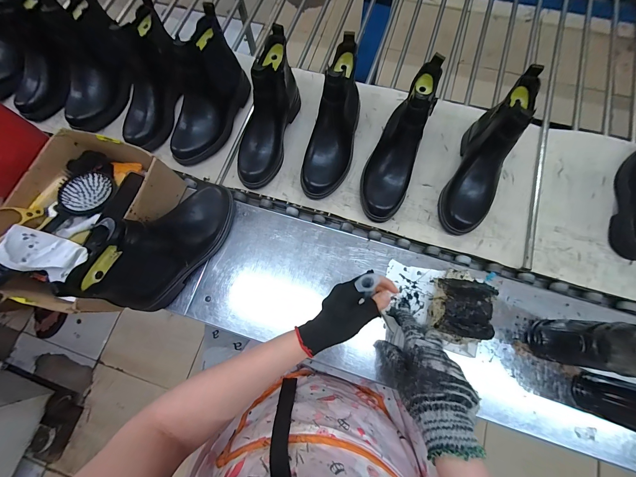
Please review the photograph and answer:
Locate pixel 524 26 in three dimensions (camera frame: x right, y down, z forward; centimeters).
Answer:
(50.1, -51.2, 67.1)

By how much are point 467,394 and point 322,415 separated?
0.606ft

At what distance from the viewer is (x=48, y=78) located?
61.4cm

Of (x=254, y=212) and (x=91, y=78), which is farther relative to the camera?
(x=91, y=78)

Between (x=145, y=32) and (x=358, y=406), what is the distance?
29.48 inches

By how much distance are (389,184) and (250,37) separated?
0.56 metres

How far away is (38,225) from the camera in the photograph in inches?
18.49

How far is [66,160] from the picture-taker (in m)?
0.50

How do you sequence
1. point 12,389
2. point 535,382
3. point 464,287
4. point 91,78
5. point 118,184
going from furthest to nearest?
point 12,389, point 91,78, point 118,184, point 535,382, point 464,287

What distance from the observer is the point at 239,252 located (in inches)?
20.40

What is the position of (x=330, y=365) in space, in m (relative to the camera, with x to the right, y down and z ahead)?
(0.025, 0.244, 0.534)

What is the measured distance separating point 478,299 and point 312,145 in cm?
39.0

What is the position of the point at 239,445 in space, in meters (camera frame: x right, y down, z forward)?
(-0.098, 0.258, 0.345)

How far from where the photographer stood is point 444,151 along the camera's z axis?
58.6 cm

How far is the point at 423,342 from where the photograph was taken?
14.94 inches

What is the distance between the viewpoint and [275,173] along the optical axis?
0.58m

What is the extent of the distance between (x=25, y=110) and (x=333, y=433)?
0.90m

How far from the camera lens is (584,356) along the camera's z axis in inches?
14.01

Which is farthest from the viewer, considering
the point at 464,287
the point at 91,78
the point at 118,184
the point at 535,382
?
the point at 91,78

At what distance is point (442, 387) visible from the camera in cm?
33.5

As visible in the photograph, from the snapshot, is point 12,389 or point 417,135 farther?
point 12,389

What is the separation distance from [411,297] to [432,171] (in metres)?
0.27

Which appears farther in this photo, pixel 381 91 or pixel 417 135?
pixel 381 91
